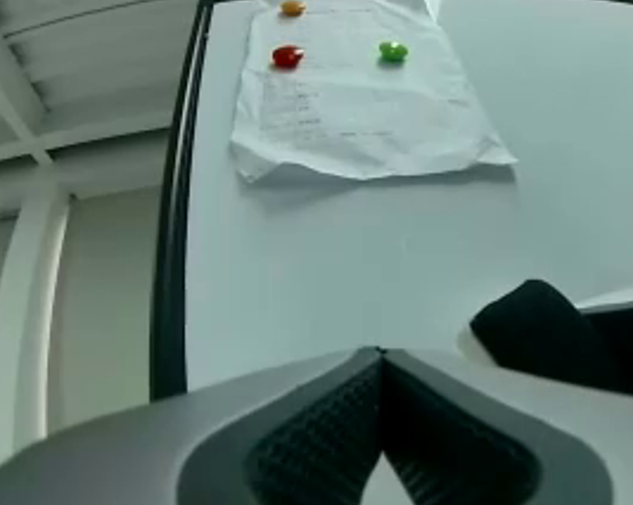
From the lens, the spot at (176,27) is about 58.3 inches away.
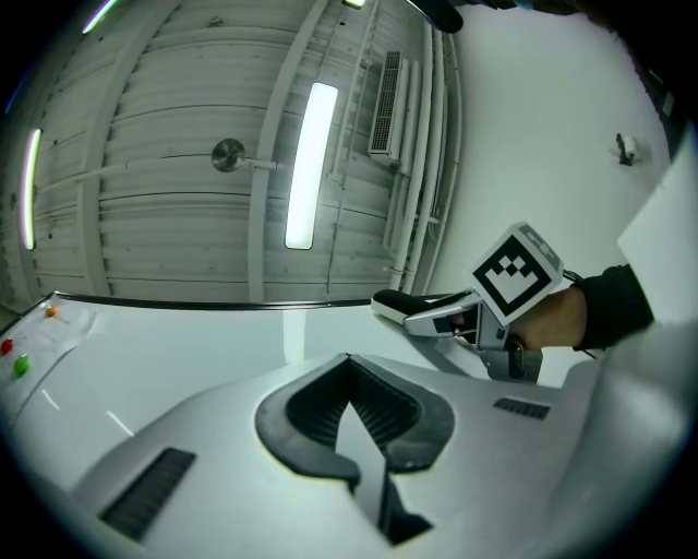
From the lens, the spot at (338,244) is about 60.0 inches away.
